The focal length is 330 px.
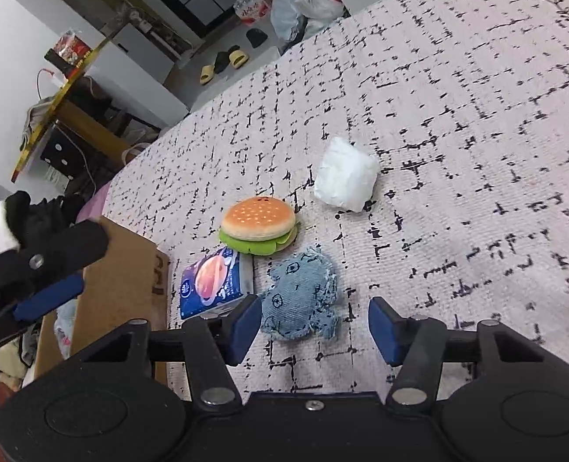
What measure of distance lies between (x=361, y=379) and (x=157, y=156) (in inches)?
20.13

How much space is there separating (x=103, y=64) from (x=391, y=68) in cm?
166.9

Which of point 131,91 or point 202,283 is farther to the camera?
point 131,91

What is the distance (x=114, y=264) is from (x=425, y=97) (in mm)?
314

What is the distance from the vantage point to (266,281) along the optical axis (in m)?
0.252

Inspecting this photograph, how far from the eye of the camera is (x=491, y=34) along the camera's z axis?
0.690 feet

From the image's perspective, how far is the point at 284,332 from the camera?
20.0 cm

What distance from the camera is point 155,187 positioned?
0.484 m

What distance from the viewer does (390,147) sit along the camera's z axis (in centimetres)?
23.4

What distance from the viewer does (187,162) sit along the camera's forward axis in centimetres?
45.6

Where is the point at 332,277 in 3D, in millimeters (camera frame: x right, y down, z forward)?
(31, 30, 206)

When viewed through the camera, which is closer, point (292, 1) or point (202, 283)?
point (202, 283)

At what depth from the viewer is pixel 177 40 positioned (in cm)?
267.3

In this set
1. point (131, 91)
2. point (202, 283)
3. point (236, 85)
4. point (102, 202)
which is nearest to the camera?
point (202, 283)

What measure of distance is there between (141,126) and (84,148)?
44.5 centimetres

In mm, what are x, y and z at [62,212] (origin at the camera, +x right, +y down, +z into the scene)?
(-635, -49, 773)

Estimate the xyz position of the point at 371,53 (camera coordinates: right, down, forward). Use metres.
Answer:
(0.087, -0.186, 0.297)

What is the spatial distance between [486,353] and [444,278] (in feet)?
0.362

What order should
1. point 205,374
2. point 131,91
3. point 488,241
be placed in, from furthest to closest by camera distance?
point 131,91 > point 488,241 > point 205,374

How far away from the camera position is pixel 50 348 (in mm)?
296

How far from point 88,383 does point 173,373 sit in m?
0.227

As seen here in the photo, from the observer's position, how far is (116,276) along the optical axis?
0.274 metres

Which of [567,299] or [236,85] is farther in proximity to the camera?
[236,85]
